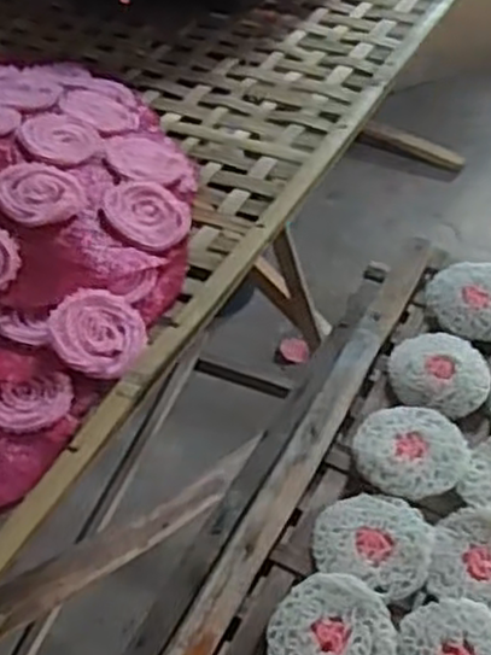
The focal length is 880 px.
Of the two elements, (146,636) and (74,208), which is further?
(74,208)

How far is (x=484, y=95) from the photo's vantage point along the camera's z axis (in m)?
2.313

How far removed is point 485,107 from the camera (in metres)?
2.286

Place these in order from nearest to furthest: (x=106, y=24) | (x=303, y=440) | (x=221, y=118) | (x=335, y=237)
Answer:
1. (x=303, y=440)
2. (x=221, y=118)
3. (x=106, y=24)
4. (x=335, y=237)

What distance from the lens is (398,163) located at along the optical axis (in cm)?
203.7

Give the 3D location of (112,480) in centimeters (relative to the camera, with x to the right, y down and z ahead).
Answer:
(-21.4, 24.8, 143.3)

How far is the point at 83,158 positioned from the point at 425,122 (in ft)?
5.131

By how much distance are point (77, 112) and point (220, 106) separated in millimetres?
157

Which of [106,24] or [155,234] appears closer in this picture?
[155,234]

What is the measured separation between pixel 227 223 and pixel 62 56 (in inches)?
13.91

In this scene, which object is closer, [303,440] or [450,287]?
[303,440]

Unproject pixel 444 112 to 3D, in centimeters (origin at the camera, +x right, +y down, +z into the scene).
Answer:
(51.1, -55.0, 225.6)

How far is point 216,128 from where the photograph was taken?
0.914m

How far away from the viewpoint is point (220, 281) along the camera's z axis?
0.754m

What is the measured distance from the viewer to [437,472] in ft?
1.969

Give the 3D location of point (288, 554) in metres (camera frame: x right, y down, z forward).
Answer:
(0.029, 0.150, 0.578)

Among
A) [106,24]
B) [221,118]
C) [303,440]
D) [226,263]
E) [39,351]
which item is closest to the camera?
[303,440]

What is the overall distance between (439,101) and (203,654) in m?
1.983

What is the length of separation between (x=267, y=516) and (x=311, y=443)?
6.7cm

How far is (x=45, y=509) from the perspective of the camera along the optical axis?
610mm

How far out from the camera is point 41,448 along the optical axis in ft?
2.129

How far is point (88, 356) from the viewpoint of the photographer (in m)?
0.691

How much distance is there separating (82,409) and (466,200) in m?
1.556
